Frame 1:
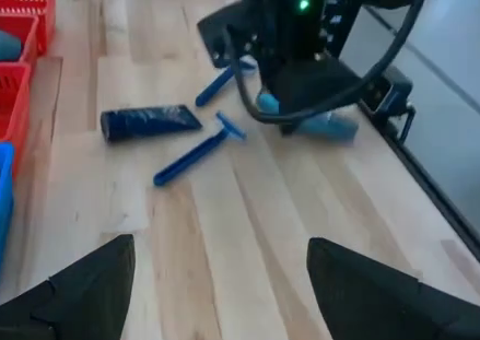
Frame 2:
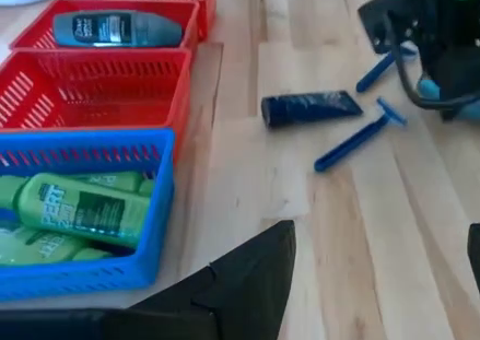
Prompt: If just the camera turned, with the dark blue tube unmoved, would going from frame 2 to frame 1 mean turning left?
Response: no

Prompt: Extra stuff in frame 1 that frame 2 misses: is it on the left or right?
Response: right

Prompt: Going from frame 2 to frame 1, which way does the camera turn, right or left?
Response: right

